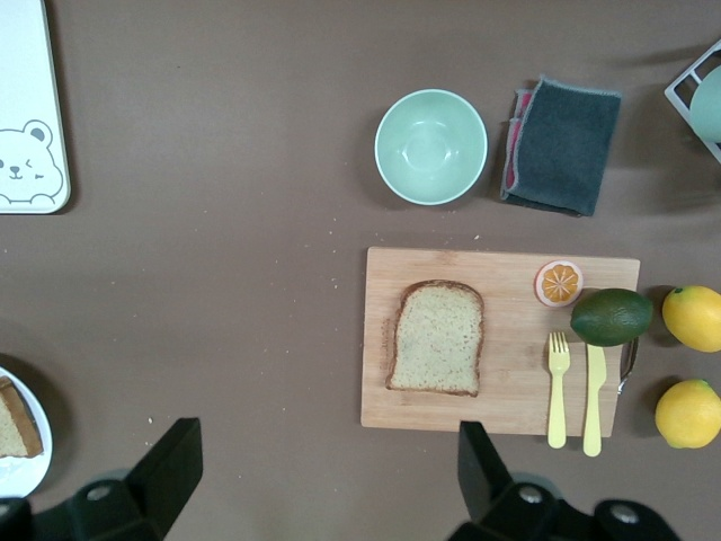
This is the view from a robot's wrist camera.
Edge to edge, the darker bread slice at (439, 327) spans 10.7 centimeters.
Measured across, the green bowl at (432, 140) comes to 11.8 centimeters.
